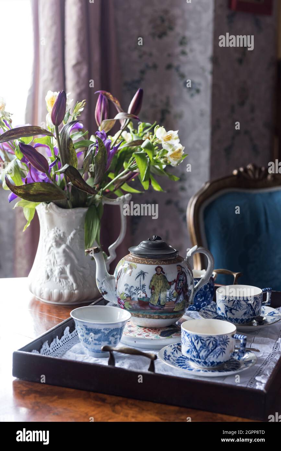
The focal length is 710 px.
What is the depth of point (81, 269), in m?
1.334
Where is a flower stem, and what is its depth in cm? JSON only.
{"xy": [62, 164], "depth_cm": 126.2}
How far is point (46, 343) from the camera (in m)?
1.080
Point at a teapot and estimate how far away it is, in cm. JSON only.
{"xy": [151, 281], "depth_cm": 112.2}
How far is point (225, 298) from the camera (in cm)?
117.3
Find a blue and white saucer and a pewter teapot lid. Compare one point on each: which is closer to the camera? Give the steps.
Blue and white saucer: at (186, 364), depth ≈ 101.7 cm
Pewter teapot lid: at (153, 249), depth ≈ 115.5 cm
Comparison: 101.7 < 115.5
Closer: blue and white saucer
